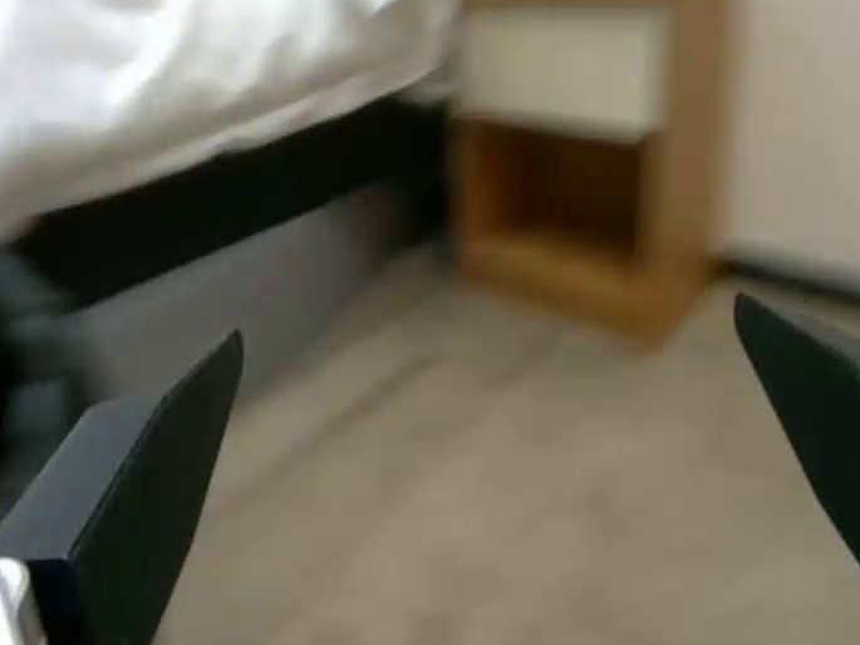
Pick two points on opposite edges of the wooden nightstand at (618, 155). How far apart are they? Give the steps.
Actual size ≈ 46.9 cm
Edges: (455, 144), (719, 162)
Size in the image = √((719 - 455)² + (162 - 144)²) = 265 px
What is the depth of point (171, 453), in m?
0.098
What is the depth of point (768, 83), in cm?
109.2
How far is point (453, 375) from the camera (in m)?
0.987
